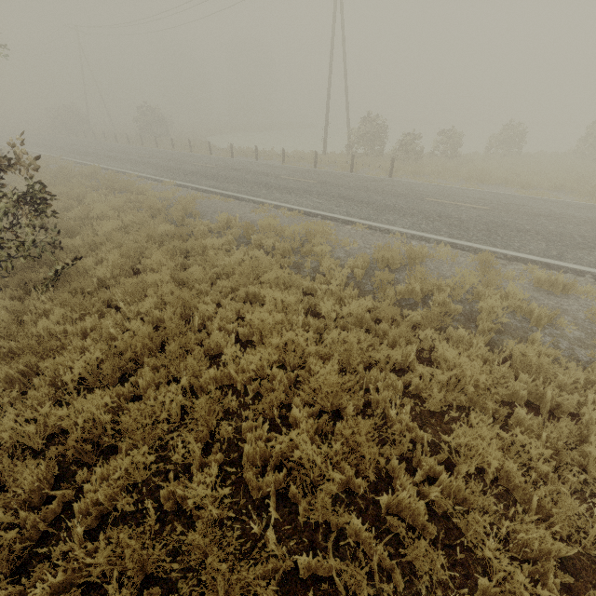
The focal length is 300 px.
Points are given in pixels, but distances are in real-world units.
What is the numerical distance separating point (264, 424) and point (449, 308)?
4220 mm

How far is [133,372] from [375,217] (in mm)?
8493

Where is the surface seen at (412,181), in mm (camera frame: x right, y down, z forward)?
(5808, -5950, 15172)

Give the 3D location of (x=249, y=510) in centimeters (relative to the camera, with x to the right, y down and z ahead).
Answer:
(-51, 224, 314)

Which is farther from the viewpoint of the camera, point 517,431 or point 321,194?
point 321,194

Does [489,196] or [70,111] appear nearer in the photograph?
[489,196]

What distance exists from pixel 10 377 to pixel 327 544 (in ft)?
16.1

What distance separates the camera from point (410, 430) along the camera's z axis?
3.78 metres

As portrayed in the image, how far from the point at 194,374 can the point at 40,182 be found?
18.6 ft

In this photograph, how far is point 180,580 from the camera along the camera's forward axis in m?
2.68

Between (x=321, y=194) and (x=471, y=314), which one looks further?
(x=321, y=194)

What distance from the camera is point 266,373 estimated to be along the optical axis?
446cm

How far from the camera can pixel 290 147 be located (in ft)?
106

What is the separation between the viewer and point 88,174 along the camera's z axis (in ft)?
54.7

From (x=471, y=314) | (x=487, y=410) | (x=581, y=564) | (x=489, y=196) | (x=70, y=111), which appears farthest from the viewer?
(x=70, y=111)

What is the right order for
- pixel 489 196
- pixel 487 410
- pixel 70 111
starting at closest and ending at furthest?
1. pixel 487 410
2. pixel 489 196
3. pixel 70 111

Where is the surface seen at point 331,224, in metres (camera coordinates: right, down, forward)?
(1.09, -2.41, 9.84)

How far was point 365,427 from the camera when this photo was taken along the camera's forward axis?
3234mm

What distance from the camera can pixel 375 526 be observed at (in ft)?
9.90

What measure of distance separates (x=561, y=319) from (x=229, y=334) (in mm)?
6085

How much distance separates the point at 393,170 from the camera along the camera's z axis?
1780 cm

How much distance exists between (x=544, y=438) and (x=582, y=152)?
88.1 ft
